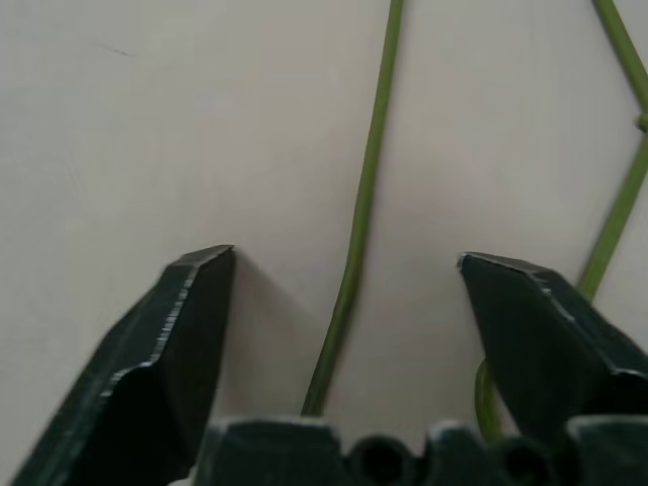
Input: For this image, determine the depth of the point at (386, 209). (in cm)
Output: 11
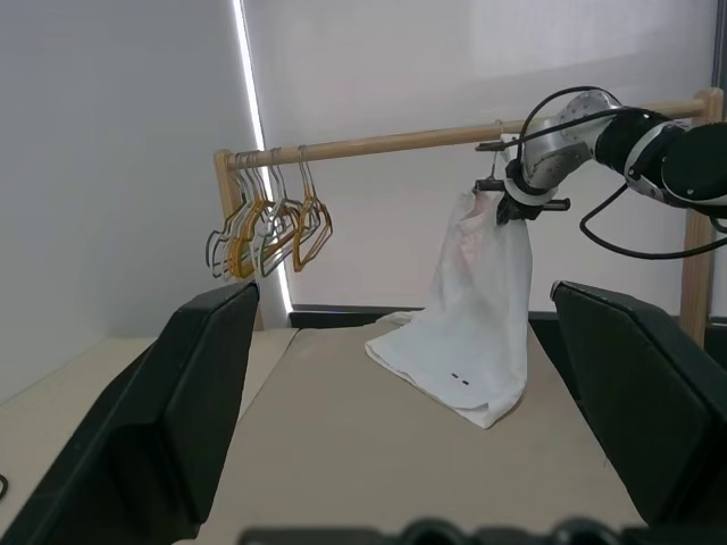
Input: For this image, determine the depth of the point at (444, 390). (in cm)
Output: 53
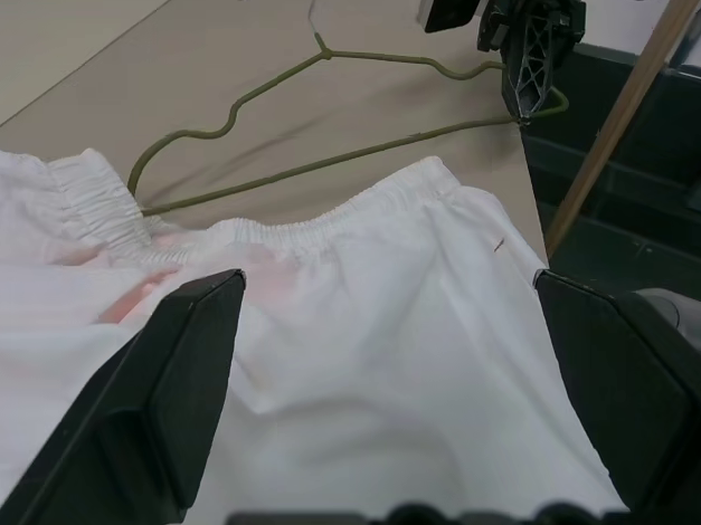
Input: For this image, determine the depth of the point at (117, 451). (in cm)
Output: 6
